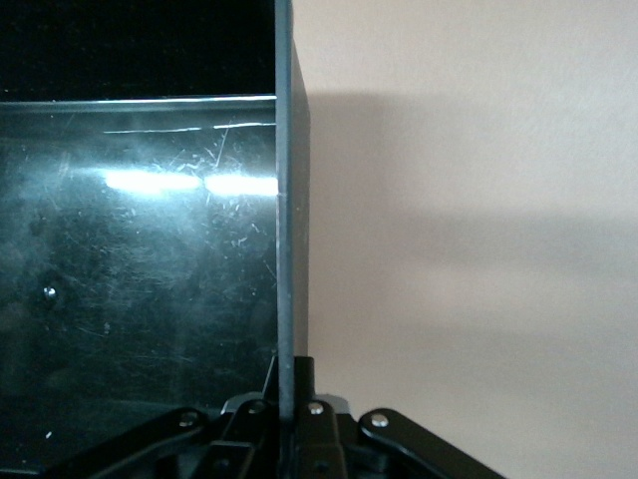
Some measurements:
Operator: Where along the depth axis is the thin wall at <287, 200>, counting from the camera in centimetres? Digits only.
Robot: 10.8
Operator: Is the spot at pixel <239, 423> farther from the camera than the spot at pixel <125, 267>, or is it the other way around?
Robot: spot at pixel <125, 267>
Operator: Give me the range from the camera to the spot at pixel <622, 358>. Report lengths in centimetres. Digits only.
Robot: 23.4
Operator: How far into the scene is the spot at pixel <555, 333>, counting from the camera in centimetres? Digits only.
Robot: 23.4
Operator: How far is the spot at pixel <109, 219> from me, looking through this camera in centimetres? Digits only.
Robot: 22.9
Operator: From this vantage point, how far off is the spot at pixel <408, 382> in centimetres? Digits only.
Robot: 25.0
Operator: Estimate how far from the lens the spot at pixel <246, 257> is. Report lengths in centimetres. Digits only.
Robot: 22.2
